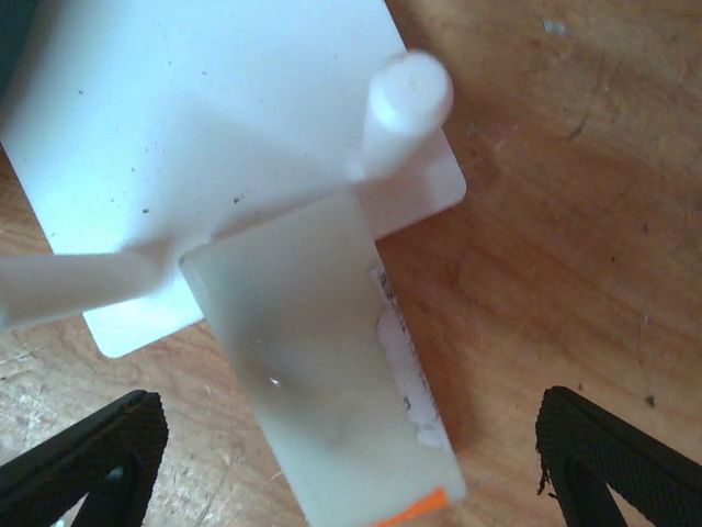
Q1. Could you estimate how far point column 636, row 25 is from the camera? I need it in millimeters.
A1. 139

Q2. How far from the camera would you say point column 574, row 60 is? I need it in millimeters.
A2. 139

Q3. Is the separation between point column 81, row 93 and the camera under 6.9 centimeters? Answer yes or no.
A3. no

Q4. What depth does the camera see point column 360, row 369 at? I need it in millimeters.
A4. 113

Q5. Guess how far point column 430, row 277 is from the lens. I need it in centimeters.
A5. 14.2

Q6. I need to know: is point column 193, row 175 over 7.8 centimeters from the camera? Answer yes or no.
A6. yes

